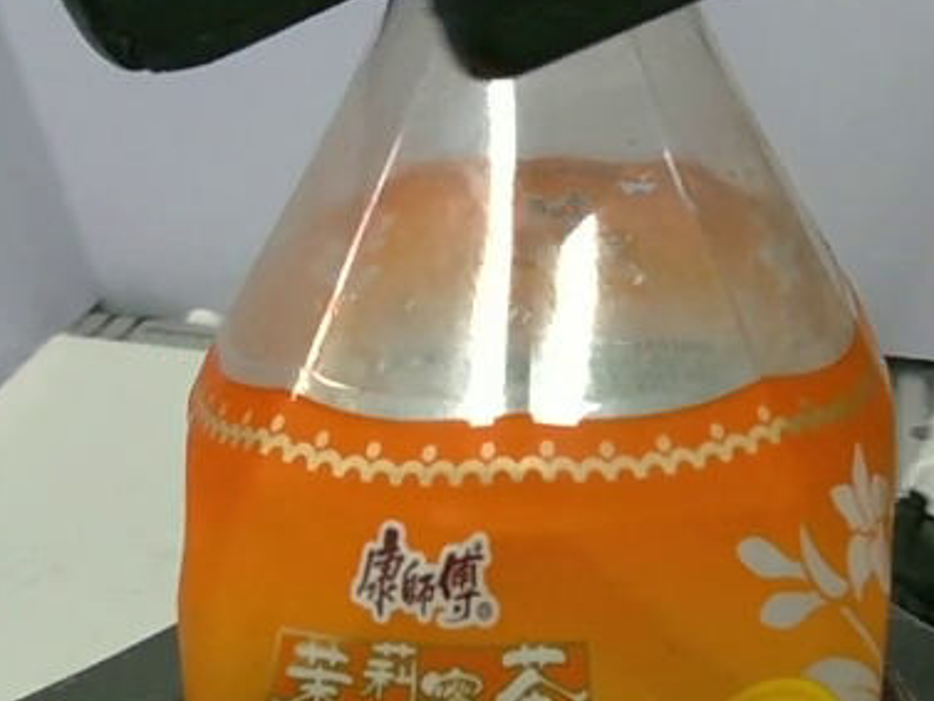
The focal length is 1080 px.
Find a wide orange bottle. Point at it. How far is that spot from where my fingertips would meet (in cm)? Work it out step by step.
Where the fingertips would meet: pixel (578, 539), depth ≈ 14.9 cm
Wide orange bottle: pixel (531, 608), depth ≈ 7.3 cm
Forward = object depth - fingertip depth = 7.3 - 14.9 = -7.6 cm
Right of the fingertips ≈ -0.1 cm
Down from the fingertips ≈ -0.4 cm
Straight-line distance = √(forward² + right² + down²) = √((-7.6)² + (-0.1)² + (-0.4)²) = 7.6 cm
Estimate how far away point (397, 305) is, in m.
0.079
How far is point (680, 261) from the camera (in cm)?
8.2
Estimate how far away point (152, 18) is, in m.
0.083
